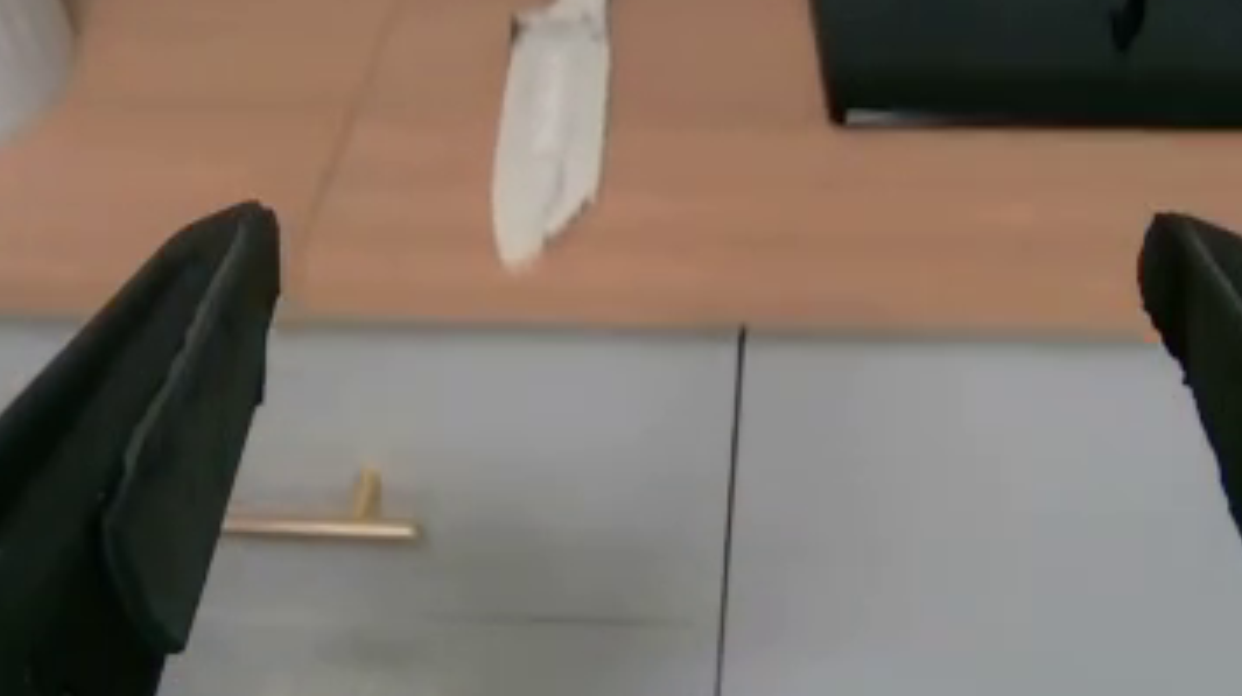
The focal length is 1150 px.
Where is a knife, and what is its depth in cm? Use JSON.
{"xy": [554, 134], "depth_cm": 42.5}
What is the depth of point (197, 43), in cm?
50.2
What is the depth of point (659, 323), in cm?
39.4
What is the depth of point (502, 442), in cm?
47.4
